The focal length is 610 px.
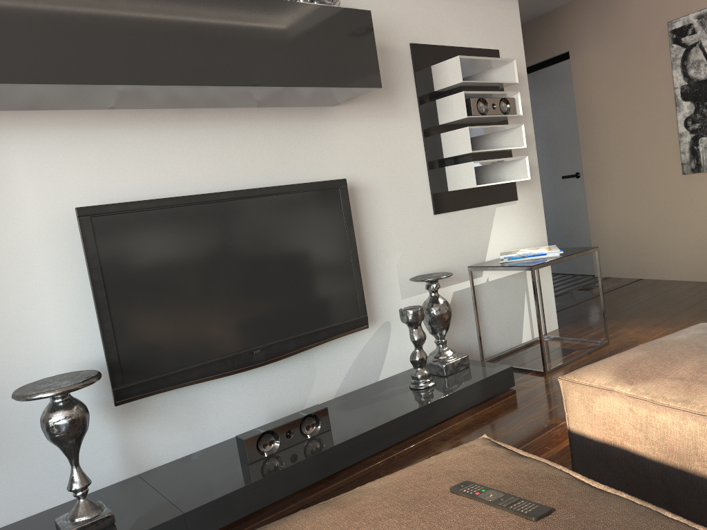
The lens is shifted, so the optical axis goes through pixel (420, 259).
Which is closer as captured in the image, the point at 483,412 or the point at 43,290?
the point at 43,290

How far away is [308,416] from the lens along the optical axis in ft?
7.82

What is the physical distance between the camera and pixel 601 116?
211 inches

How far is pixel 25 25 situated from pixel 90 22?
175mm

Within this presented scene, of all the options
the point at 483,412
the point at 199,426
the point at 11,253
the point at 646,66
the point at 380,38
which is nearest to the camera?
the point at 11,253

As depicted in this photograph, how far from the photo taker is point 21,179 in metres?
2.04

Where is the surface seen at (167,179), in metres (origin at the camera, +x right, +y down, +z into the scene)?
(-0.98, -0.31, 2.36)

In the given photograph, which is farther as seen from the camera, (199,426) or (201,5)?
(199,426)

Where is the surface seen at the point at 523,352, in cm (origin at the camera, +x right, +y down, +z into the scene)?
(60, 55, 353)

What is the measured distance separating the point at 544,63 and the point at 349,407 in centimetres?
433

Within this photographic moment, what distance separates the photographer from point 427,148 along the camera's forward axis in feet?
10.6

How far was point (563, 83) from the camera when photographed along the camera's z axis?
5707 millimetres

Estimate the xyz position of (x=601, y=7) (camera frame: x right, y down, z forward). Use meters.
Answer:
(1.53, -2.13, 5.15)

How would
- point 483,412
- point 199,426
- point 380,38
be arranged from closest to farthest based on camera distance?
1. point 199,426
2. point 483,412
3. point 380,38

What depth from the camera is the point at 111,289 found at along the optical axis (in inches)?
82.5

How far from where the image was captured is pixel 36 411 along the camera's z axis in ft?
6.75

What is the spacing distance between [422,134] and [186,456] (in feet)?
6.25

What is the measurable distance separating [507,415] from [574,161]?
3693 millimetres

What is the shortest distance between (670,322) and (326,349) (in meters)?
2.17

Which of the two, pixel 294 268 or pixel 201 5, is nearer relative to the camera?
pixel 201 5

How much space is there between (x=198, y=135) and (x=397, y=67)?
44.9 inches

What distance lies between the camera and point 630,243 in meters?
5.32

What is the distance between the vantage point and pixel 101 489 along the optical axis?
2.17 metres
